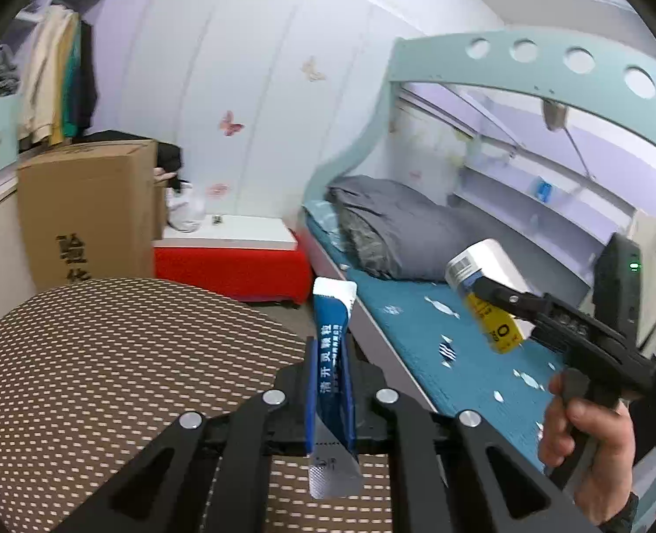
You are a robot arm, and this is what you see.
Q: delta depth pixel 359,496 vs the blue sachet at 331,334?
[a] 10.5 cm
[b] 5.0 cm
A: b
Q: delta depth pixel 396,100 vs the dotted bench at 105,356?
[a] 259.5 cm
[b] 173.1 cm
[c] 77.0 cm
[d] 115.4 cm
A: d
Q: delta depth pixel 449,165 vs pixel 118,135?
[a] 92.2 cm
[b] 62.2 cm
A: a
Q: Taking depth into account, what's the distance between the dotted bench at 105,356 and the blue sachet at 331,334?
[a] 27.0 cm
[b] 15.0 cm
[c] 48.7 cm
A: a
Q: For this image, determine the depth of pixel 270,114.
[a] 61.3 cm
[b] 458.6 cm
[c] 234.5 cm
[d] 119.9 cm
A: d
